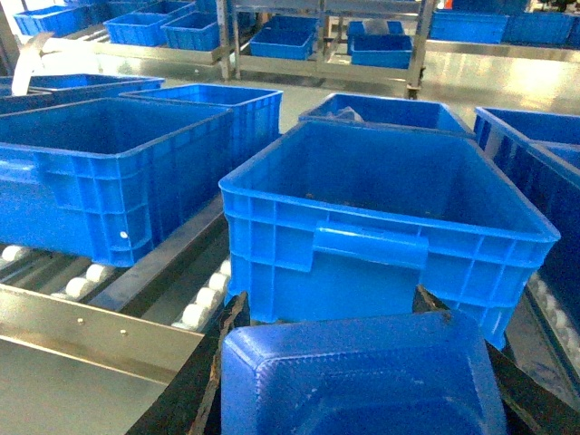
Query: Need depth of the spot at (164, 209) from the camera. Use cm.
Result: around 55.8 cm
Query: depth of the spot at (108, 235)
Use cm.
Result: around 47.5 cm
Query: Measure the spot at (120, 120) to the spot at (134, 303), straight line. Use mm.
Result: around 584 mm
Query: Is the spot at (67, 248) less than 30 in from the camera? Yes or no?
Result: yes
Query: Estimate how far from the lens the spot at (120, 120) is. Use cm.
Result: around 85.1 cm
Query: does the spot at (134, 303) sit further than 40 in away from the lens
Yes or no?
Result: no
